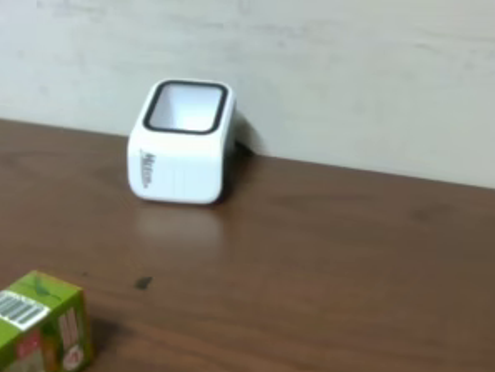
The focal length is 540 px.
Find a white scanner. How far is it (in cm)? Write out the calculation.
Pixel: (180, 144)
Edge pixels: (130, 137), (231, 145)
Size in the image = √((231 - 130)² + (145 - 137)²) = 101 px
Physical size ≈ 9.1 cm
Distance from the camera = focal length × physical size / size in the image = 540 × 9.1 / 101 = 48.7 cm
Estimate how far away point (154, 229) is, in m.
0.468
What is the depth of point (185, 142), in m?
0.485
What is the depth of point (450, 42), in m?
0.531
